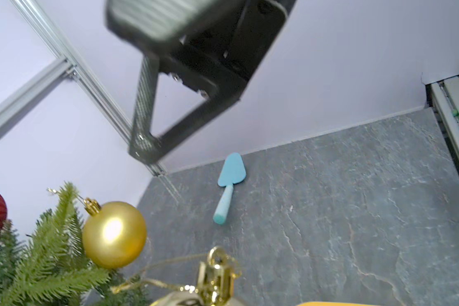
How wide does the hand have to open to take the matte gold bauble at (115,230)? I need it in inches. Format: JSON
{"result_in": 2.2}

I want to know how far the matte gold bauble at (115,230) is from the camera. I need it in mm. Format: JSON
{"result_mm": 244}

